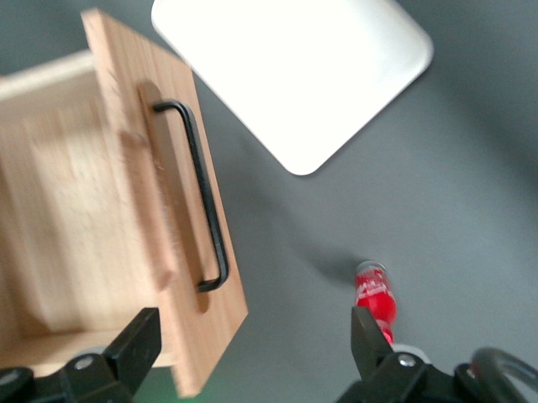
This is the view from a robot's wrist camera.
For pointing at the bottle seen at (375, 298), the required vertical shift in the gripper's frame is down.
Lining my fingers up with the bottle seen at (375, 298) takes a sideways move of 14 cm right.
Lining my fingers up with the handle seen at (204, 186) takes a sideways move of 5 cm left.
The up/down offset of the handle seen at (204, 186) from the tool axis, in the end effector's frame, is 5 cm up.
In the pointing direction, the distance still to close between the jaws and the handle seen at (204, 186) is 12 cm.
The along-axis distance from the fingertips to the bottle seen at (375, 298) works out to 26 cm.
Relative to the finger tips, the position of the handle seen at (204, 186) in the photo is higher.
